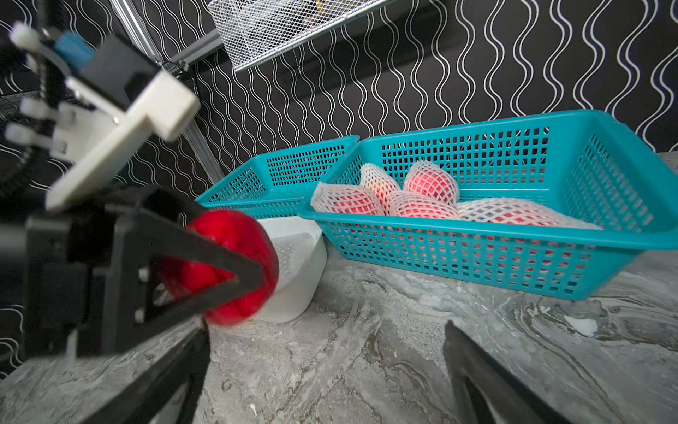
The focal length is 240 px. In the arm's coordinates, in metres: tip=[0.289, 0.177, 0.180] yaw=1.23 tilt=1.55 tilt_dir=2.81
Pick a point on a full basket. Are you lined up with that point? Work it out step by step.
Full basket: at (477, 229)
Spot straight below the gripper: below the picture
Gap right in the picture ≈ 0.116 m
Gap up in the picture ≈ 0.116 m
Picture right, in the arm's axes = (cos(yaw), sin(yaw)) = (cos(1.23), sin(1.23)) = (0.334, 0.942)
Picture up, in the arm's axes = (-sin(yaw), cos(yaw)) = (-0.942, 0.334)
Move = gap right × picture right + gap up × picture up = 0.116 × (0.334, 0.942) + 0.116 × (-0.942, 0.334) = (-0.071, 0.148) m
New position = tip + move = (0.289, 0.177) + (-0.071, 0.148) = (0.218, 0.325) m
Length of the move = √((-0.071)² + 0.148²) = 0.164 m
Lined up (within 0.02 m)? 0.164 ≥ 0.02, so no
